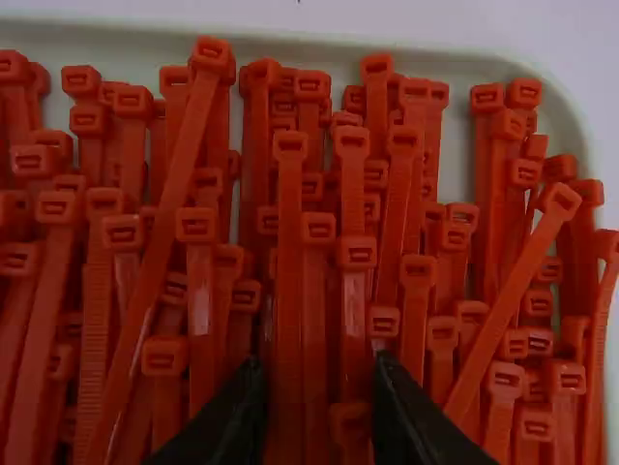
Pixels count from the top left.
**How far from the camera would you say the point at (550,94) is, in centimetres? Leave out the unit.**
11.7

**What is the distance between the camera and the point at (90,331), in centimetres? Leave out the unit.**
8.8

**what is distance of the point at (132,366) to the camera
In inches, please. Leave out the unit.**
3.4

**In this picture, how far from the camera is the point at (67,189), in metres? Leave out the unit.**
0.095

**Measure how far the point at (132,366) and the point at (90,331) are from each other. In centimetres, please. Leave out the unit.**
1.3

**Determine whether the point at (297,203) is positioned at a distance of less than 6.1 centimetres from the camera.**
No

